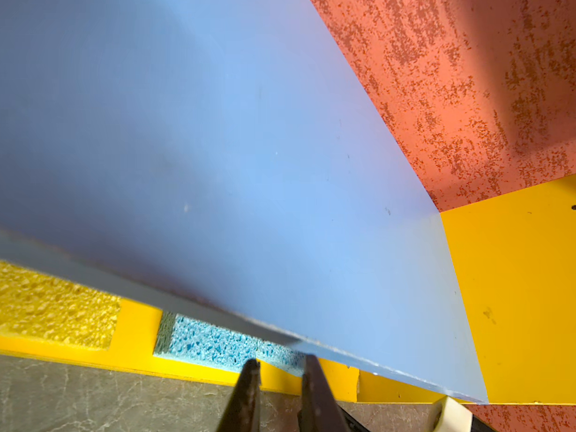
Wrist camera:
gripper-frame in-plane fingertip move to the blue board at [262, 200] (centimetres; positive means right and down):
-0.7, -4.0
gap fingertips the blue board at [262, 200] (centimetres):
4.9
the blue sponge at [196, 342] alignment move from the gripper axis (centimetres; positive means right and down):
-5.4, 8.1
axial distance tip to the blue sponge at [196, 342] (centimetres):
7.6
